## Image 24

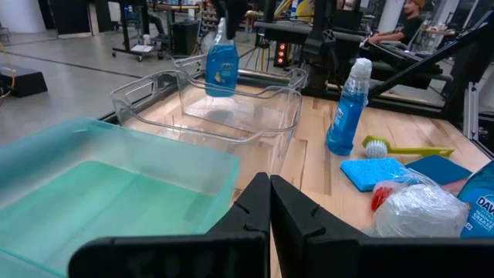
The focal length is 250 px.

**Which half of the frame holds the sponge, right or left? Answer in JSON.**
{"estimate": "right"}

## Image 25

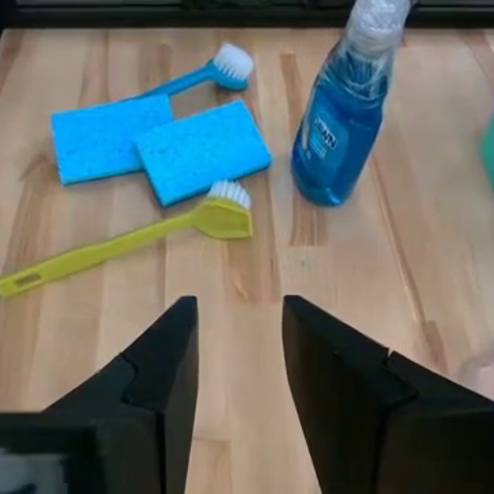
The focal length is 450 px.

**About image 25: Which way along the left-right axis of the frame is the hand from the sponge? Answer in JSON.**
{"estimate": "right"}

